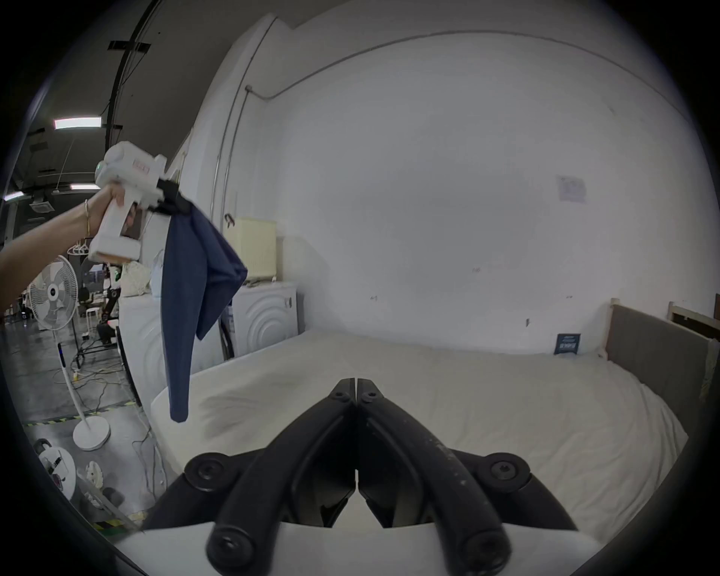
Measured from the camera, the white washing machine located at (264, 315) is 1.310 m away.
